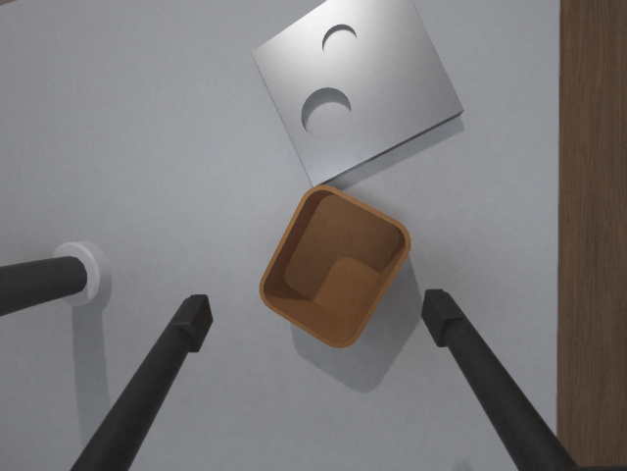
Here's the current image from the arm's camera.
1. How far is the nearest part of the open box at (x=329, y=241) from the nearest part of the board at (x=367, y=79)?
Approx. 9 millimeters.
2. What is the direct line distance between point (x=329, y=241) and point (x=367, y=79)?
Approx. 174 millimeters.
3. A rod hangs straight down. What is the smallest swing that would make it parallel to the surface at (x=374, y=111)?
Approx. 90 degrees.
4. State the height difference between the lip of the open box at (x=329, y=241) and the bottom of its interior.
Approx. 64 millimeters.
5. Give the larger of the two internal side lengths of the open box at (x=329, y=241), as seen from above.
Approx. 122 millimeters.
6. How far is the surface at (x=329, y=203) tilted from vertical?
Approx. 89 degrees.
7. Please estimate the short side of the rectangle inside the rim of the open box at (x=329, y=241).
Approx. 97 millimeters.
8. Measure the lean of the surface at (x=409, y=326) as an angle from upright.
Approx. 90 degrees.
